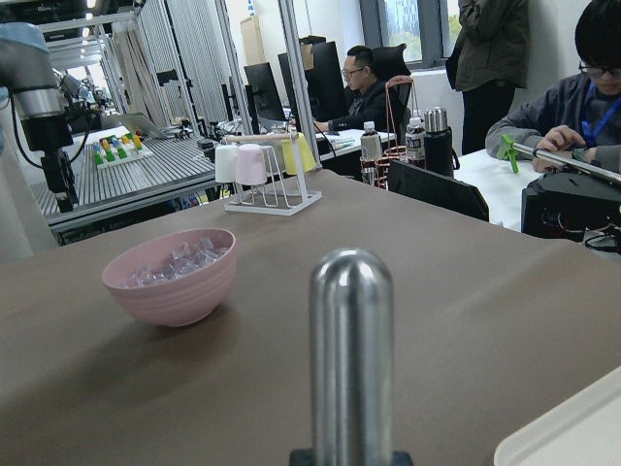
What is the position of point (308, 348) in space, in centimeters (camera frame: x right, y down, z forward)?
(-0.4, 14.4, 55.5)

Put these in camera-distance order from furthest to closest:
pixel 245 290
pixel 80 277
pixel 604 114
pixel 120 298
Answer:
pixel 604 114
pixel 80 277
pixel 245 290
pixel 120 298

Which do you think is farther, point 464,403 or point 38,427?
point 38,427

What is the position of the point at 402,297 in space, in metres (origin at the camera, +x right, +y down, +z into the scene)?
(0.125, 0.091, 0.621)

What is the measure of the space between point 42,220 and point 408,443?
5.487 feet

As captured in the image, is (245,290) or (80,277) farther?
(80,277)

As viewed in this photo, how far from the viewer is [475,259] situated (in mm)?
682

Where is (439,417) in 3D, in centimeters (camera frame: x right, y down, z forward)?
(11.8, 17.3, 41.7)

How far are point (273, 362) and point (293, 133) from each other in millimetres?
616

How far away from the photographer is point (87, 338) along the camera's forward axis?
26.74 inches

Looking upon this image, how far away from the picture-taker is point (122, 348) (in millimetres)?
634

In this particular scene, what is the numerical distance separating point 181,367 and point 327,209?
555mm

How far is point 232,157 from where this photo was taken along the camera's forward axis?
1.075 m

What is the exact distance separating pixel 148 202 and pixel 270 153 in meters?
0.902

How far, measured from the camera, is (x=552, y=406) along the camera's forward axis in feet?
1.328

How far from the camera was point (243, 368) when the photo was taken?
1.776 feet

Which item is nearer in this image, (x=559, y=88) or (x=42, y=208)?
(x=559, y=88)

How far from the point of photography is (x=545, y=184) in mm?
854

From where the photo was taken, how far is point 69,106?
33.36 inches

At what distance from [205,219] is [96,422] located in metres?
0.678

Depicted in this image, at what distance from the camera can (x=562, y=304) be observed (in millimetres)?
541

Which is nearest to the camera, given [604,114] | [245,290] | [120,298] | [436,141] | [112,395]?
[112,395]

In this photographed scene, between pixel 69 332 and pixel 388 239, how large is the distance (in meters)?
0.553
